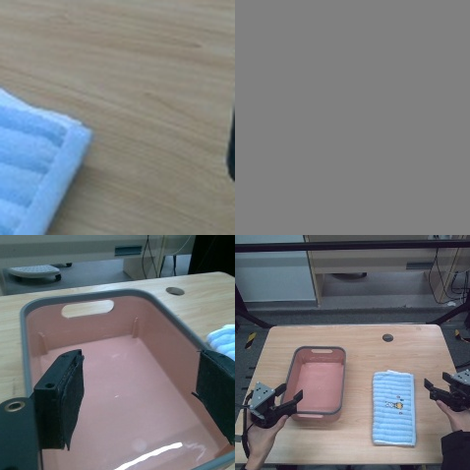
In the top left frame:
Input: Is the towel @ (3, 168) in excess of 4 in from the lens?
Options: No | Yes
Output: Yes
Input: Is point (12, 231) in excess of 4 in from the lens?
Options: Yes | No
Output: Yes
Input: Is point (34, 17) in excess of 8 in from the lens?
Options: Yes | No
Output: Yes
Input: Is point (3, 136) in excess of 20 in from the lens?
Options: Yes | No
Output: No
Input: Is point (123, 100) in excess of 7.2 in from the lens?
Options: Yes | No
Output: Yes
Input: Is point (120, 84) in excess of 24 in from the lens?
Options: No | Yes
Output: No
